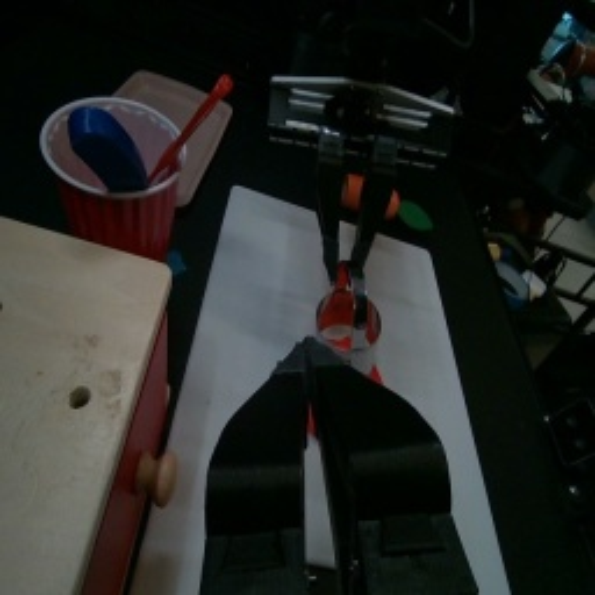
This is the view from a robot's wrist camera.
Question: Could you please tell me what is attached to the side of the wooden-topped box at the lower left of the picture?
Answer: A round wooden knob

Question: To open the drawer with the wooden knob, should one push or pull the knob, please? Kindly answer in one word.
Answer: Pull

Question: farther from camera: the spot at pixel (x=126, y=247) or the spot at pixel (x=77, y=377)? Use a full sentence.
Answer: From the camera's viewpoint, the farther of the spot at pixel (x=126, y=247) and the spot at pixel (x=77, y=377) is the spot at pixel (x=126, y=247).

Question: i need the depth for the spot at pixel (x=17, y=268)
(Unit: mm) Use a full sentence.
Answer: In camera coordinates, the spot at pixel (x=17, y=268) has a depth of 178 mm.

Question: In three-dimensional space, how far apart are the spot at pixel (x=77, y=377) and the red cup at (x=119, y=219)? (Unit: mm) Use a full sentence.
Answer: The spot at pixel (x=77, y=377) and the red cup at (x=119, y=219) are 113 mm apart.

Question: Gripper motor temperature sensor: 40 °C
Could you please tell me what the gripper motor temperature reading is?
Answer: 40 °C

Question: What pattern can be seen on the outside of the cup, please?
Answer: Vertical stripes

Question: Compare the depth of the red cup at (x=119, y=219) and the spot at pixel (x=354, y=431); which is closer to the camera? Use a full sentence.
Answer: Out of the red cup at (x=119, y=219) and the spot at pixel (x=354, y=431), closest to the camera is the spot at pixel (x=354, y=431).

